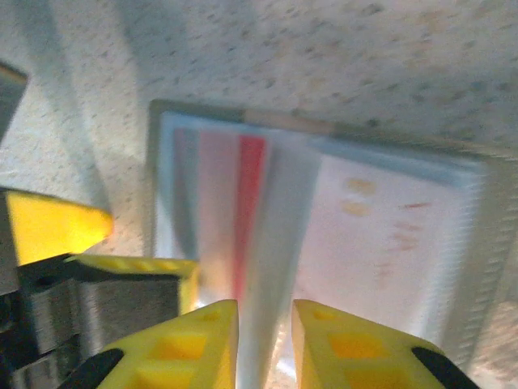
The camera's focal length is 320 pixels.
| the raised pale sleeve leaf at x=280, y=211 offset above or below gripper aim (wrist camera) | up: 0.014m |
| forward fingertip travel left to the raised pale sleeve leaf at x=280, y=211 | 0.039m |
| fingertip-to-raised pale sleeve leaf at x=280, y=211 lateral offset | right: 0.006m |
